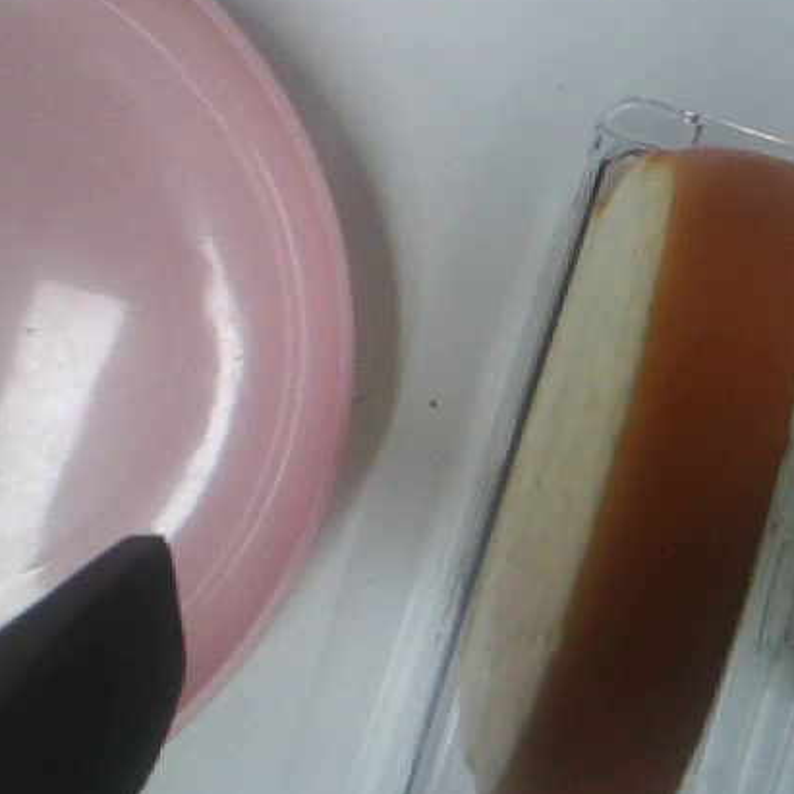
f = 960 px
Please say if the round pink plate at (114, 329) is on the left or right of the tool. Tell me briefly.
Left, no doubt.
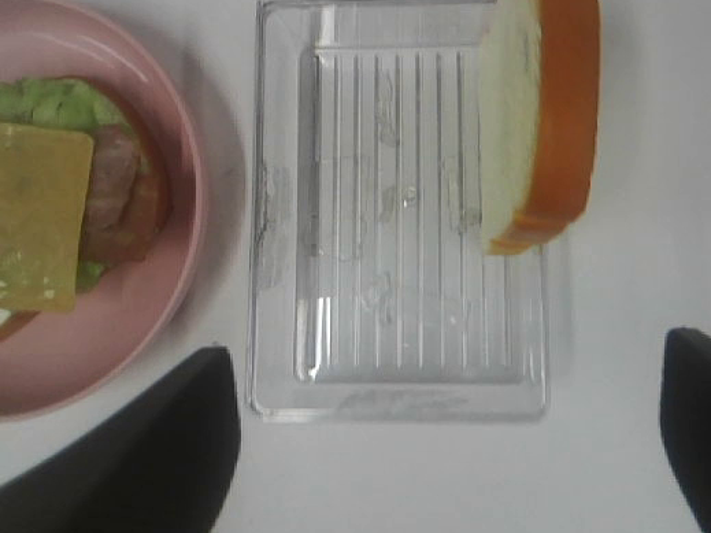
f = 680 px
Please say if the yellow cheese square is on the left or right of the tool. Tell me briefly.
Left, no doubt.
